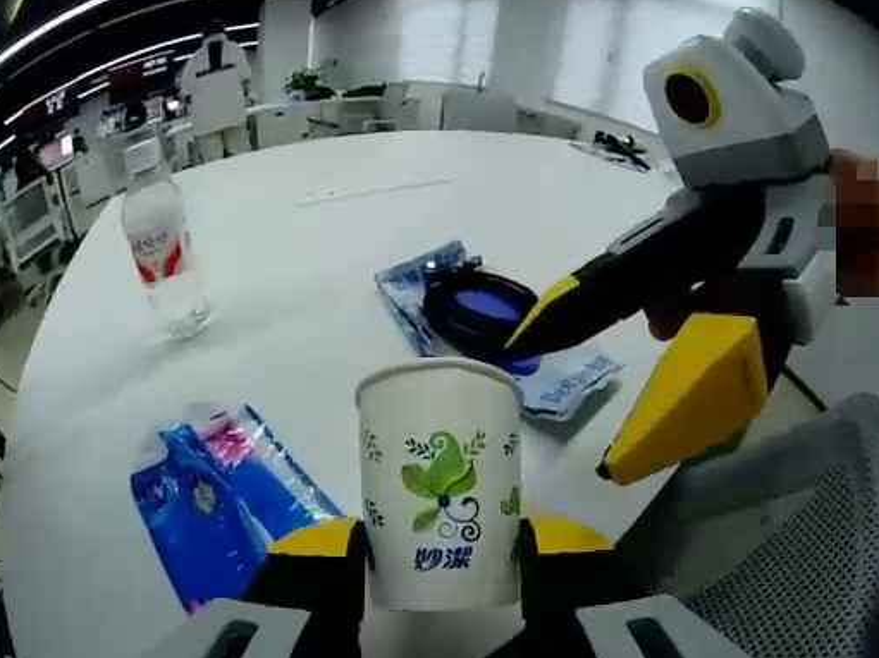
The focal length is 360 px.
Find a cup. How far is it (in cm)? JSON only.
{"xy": [439, 416], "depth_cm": 11.1}
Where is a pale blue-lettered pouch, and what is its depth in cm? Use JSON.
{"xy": [558, 380], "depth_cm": 25.7}
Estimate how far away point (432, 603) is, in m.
0.089
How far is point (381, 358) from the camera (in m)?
0.276
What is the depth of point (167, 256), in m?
0.218
